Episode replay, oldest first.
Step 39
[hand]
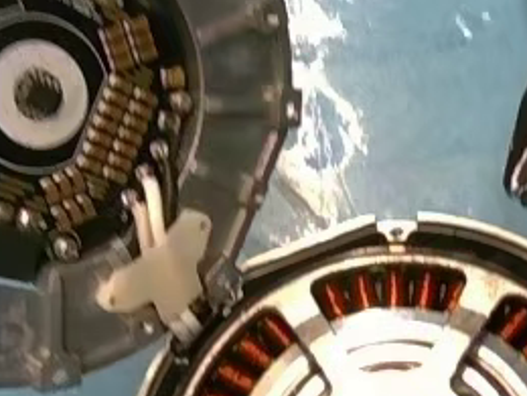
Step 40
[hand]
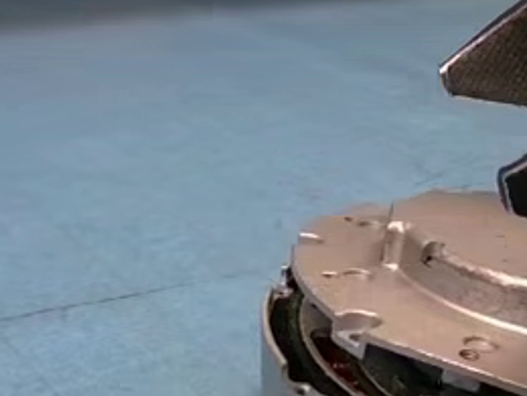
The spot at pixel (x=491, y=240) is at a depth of 5.1 inches.
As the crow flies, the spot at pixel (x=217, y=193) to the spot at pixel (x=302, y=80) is 6.4 inches.
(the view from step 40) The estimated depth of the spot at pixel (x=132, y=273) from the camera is 8.9 inches.
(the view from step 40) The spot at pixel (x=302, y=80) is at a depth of 16.8 inches.
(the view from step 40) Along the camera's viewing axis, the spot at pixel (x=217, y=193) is 11.1 inches out.
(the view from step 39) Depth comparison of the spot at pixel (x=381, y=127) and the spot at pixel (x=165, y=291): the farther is the spot at pixel (x=381, y=127).
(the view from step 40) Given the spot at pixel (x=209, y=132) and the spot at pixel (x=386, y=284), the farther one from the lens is the spot at pixel (x=209, y=132).
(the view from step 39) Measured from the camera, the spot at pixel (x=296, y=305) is 5.7 inches away.
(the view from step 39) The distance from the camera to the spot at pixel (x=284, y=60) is 5.7 inches.
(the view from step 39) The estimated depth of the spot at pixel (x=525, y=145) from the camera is 6.2 inches.
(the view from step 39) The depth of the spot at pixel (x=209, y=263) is 5.7 inches.
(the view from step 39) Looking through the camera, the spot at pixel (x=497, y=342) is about 5.5 inches away.
